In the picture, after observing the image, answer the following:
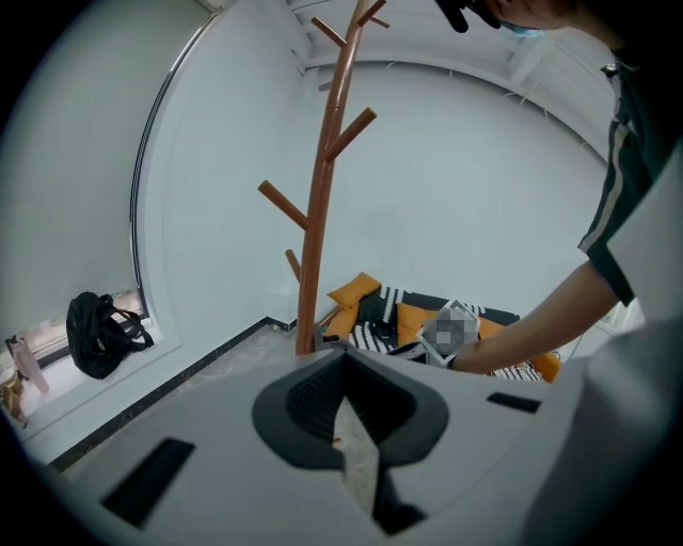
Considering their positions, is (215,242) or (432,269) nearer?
(215,242)

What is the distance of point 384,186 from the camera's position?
1031 millimetres

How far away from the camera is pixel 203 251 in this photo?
761 millimetres

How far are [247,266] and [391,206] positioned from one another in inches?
45.14

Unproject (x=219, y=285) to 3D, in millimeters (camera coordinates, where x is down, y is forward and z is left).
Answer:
(77, 933, 829)

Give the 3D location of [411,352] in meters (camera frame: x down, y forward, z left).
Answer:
(0.142, 0.261, -0.125)

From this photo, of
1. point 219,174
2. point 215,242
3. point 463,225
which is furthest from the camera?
point 463,225

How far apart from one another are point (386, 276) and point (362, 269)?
19.5 cm

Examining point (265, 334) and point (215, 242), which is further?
point (265, 334)

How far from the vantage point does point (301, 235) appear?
1241mm

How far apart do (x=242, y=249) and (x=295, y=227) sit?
1.415 feet

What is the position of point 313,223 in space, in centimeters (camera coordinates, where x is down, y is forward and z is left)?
(-7.5, 23.1, 4.3)

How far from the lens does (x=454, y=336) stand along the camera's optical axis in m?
0.20

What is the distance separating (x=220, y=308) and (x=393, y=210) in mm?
1423

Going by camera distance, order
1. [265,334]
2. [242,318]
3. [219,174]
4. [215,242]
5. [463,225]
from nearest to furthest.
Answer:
[219,174]
[215,242]
[463,225]
[242,318]
[265,334]

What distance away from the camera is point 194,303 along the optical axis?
782mm

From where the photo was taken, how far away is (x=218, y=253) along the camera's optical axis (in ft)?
2.83

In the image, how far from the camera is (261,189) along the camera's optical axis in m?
0.17

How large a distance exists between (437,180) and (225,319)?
1848 mm

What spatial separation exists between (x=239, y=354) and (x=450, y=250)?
1862 millimetres

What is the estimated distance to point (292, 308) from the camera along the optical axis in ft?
4.76

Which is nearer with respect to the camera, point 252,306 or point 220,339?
point 220,339

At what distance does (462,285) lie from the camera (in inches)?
41.57
